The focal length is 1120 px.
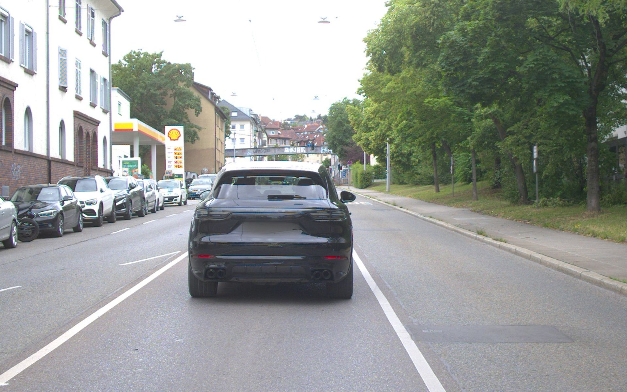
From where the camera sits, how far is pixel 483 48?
30857 millimetres

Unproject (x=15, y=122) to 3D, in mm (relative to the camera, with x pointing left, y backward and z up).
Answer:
(10784, -40765, 2518)

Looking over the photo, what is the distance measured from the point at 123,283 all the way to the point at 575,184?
2606 centimetres

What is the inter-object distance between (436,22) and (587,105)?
11.6m

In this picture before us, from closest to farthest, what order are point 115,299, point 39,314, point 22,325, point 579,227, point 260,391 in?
1. point 260,391
2. point 22,325
3. point 39,314
4. point 115,299
5. point 579,227

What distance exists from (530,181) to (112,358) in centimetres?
3182

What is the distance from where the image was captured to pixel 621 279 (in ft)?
50.0

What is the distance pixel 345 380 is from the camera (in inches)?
330

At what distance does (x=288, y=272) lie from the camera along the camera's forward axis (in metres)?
12.4

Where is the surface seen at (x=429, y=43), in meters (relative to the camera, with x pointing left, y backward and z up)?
(-4.13, -39.22, 5.15)

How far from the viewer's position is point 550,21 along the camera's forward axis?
3049 centimetres

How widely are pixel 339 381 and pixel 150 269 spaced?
9.63 metres

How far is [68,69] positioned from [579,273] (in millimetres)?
35679

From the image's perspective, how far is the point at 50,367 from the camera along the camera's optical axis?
877 centimetres

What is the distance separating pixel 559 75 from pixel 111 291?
15.7 metres

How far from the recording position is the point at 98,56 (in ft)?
183

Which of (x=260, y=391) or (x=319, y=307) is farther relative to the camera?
(x=319, y=307)

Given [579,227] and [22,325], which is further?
[579,227]

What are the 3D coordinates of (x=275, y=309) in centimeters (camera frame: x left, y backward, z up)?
(40, -1262, -131)

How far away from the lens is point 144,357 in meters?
9.31

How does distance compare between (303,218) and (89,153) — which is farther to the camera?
(89,153)

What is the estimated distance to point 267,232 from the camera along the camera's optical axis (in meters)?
12.4

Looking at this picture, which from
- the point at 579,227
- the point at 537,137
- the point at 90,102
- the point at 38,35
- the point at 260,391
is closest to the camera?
the point at 260,391
